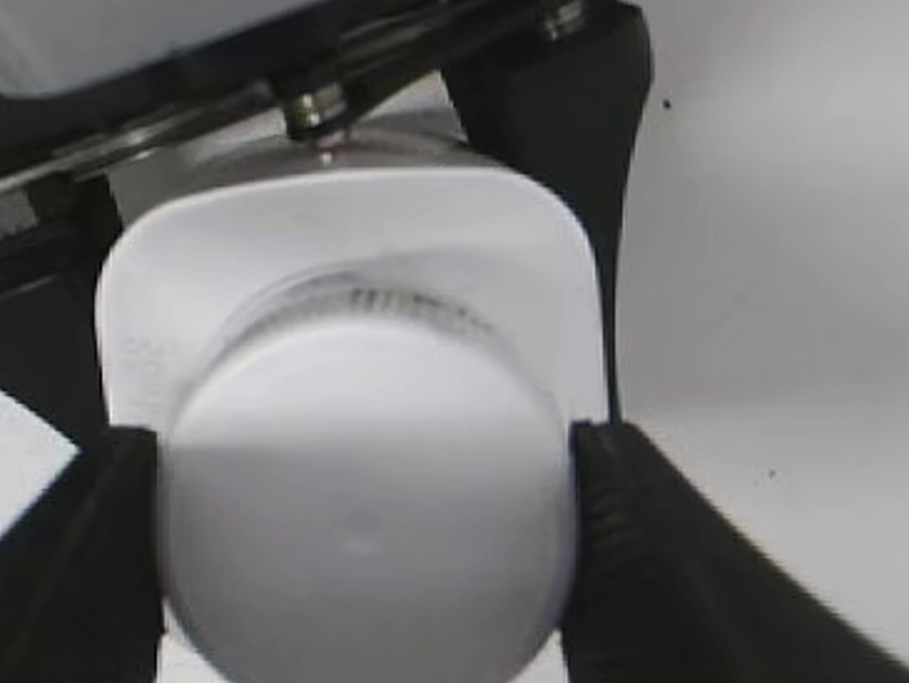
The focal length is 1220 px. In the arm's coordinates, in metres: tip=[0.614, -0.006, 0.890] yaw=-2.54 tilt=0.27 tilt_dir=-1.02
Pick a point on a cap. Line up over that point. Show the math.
Cap: at (354, 544)
Where the gripper would land: (367, 516)
Error right in the image ≈ -0.001 m
Error up in the image ≈ 0.002 m
Image right, in the arm's axes = (cos(yaw), sin(yaw)) = (cos(-2.54), sin(-2.54)) = (-0.824, -0.566)
Image up, in the arm's axes = (-sin(yaw), cos(yaw)) = (0.566, -0.824)
Move = error right * image right + error up * image up = -0.001 * (-0.824, -0.566) + 0.002 * (0.566, -0.824) = (0.002, -0.001) m
Goal = tip + move = (0.614, -0.006) + (0.002, -0.001) = (0.616, -0.007) m
Length of the move = sqrt(0.002^2 + (-0.001)^2) = 0.002 m
Lined up before the move (within 0.02 m)? 0.002 < 0.02, so yes
